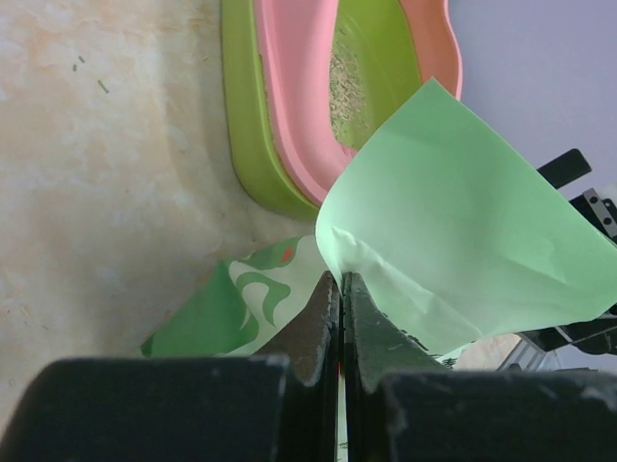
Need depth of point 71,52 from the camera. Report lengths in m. 0.340 m.
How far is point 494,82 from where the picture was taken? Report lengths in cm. 86.5 cm.
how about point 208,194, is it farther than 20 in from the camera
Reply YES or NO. NO.
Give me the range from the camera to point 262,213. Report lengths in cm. 43.1 cm.
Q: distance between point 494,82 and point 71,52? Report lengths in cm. 79.0 cm.
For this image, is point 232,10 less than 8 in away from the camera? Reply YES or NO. NO.
